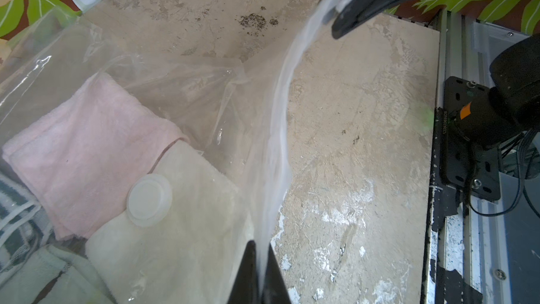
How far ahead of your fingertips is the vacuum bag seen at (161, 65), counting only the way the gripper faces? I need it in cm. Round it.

32 centimetres

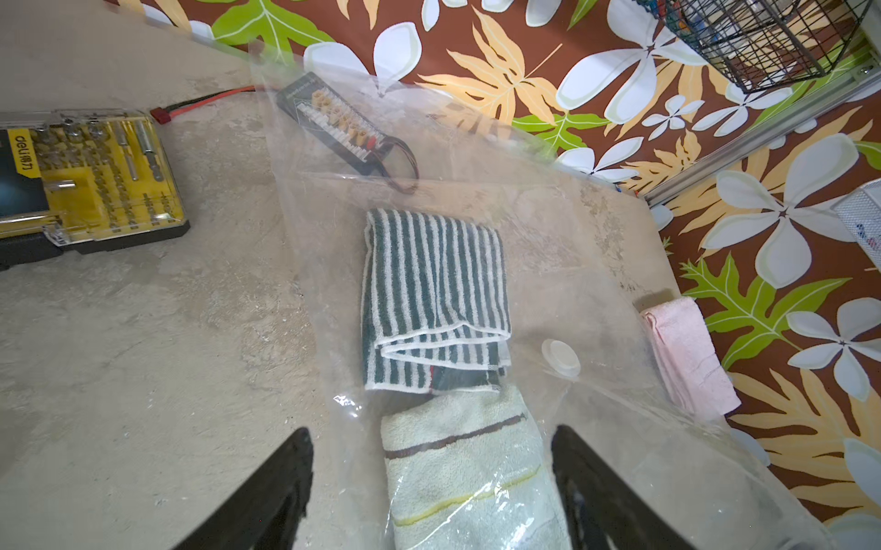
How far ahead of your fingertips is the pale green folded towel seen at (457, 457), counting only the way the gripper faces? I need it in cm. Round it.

13 centimetres

